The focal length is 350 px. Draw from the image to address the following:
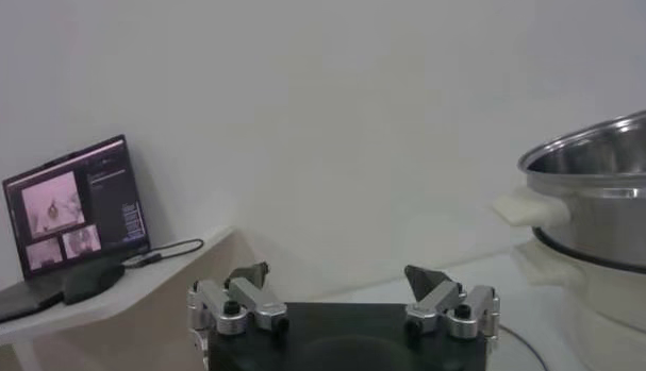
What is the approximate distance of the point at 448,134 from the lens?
2.119 ft

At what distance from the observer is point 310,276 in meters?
0.739

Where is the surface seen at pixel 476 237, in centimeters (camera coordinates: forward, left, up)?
(66.5, -29.2, -9.9)

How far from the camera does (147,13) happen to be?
28.21 inches

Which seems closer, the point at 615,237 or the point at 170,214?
the point at 615,237

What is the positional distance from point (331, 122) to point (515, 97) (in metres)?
0.333

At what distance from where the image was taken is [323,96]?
678 mm

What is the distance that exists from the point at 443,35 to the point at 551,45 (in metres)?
0.179

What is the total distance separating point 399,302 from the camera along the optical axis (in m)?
0.621

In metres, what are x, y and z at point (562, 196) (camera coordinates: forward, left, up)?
(0.286, -0.198, -0.009)

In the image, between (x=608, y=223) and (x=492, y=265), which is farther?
(x=492, y=265)

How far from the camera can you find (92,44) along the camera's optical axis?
2.458 feet

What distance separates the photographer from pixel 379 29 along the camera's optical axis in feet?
2.098

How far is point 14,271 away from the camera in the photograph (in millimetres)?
867

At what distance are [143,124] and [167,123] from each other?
0.194ft

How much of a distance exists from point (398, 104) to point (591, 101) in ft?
1.046

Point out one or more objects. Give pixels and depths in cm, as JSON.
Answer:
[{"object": "laptop", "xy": [72, 204], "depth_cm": 76.8}]

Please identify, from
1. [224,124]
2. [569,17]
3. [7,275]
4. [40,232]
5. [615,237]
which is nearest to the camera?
[615,237]
